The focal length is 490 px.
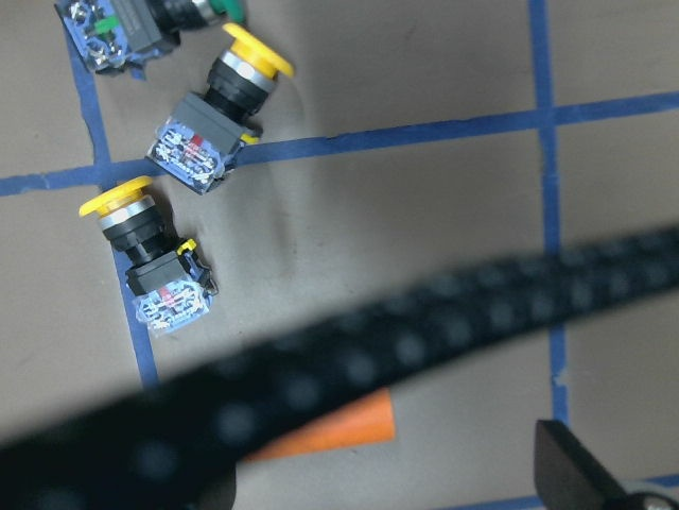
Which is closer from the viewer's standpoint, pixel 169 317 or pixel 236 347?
pixel 169 317

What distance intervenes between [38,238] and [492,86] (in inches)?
10.28

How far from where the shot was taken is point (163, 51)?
25.6 cm

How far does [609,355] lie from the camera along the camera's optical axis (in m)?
0.298

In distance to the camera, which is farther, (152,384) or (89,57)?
(152,384)

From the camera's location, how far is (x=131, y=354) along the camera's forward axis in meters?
0.285

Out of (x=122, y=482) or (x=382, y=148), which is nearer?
(x=122, y=482)

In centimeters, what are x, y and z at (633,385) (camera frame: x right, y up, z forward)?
(18.0, -7.9, 30.2)

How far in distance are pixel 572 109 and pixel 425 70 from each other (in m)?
0.084

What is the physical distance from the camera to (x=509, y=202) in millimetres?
277

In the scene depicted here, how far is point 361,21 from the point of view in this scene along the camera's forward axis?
25.7 cm

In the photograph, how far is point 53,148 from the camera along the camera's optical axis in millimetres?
262

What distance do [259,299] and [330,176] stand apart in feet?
0.264

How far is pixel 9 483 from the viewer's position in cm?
16.6

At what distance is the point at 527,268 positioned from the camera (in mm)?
285

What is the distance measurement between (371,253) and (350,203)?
0.101ft

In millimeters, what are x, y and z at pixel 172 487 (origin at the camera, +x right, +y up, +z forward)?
(-59, -80, 170)

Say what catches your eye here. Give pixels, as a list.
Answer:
- blurred black cable (424, 319)
